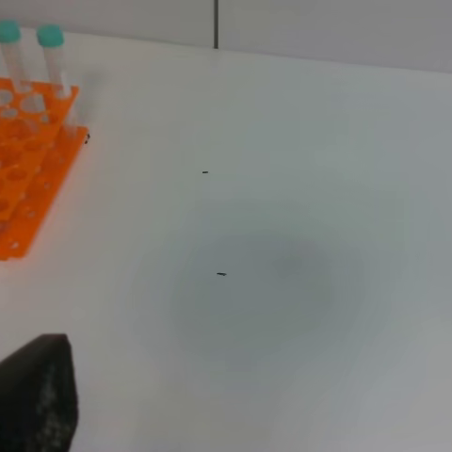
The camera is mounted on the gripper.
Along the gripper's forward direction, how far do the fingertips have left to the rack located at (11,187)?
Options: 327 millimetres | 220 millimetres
327 millimetres
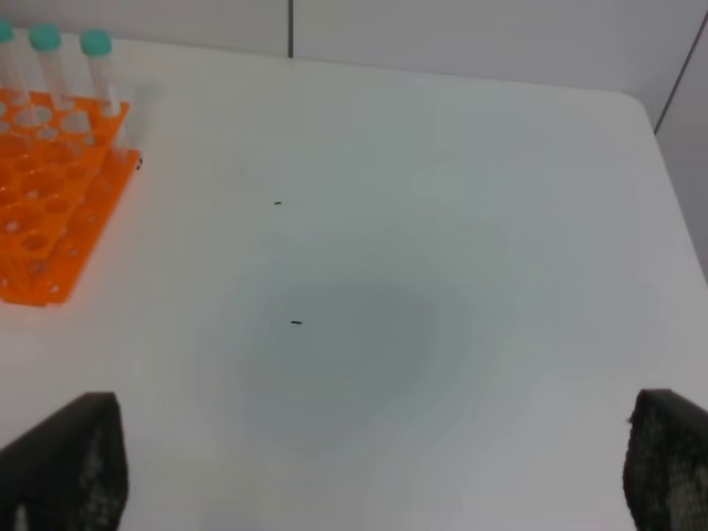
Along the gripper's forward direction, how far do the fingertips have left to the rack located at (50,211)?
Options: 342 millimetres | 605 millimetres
342 millimetres
